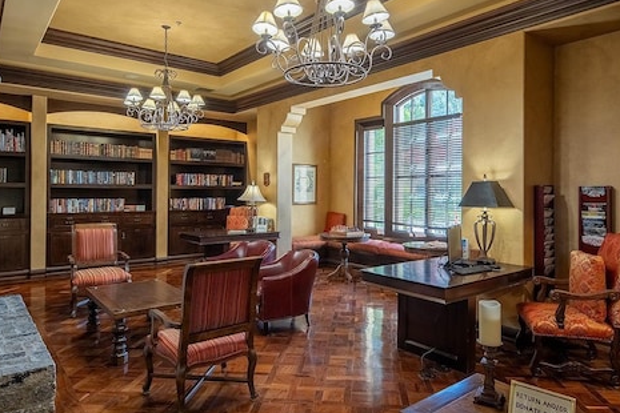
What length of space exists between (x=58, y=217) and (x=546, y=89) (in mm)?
6814

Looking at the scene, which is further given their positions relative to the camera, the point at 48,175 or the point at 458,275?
the point at 48,175

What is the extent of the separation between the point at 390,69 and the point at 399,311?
2716 millimetres

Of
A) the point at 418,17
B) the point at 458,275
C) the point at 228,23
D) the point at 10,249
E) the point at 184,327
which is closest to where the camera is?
the point at 184,327

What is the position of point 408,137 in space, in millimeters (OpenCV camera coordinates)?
(1629, -1132, 7099)

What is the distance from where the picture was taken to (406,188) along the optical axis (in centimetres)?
719

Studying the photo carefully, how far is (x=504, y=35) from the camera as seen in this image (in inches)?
150

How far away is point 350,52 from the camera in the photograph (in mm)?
3144

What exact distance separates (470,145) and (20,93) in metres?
6.24

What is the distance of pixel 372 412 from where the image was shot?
263 cm

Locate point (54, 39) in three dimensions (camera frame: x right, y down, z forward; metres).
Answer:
(-3.18, -2.09, 5.49)

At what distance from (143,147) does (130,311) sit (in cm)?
504

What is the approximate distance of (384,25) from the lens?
292cm

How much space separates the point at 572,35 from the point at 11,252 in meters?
7.49

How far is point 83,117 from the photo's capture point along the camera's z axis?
7.22m

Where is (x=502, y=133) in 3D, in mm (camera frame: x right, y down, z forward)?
(1752, -663, 3903)

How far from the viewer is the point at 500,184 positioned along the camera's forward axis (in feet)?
12.9

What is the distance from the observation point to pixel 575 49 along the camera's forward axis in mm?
3915

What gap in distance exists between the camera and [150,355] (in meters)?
2.91

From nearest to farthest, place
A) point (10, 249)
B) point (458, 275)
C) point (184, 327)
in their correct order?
point (184, 327) → point (458, 275) → point (10, 249)

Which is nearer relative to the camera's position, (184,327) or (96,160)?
(184,327)

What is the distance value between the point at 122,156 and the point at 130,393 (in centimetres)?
528

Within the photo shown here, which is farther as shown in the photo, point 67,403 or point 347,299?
point 347,299
